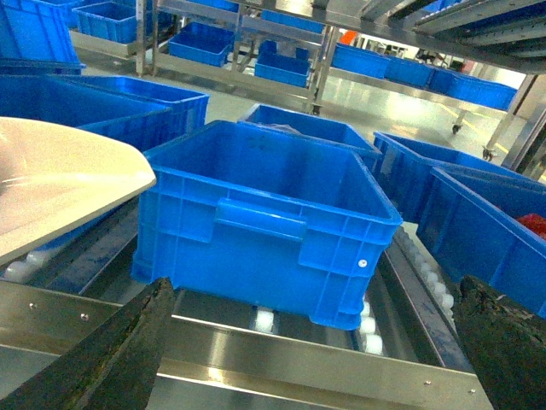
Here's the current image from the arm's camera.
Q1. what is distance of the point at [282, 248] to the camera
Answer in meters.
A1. 0.397

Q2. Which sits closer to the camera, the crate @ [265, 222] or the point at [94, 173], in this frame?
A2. point at [94, 173]

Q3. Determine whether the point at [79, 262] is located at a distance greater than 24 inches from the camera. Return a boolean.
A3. false

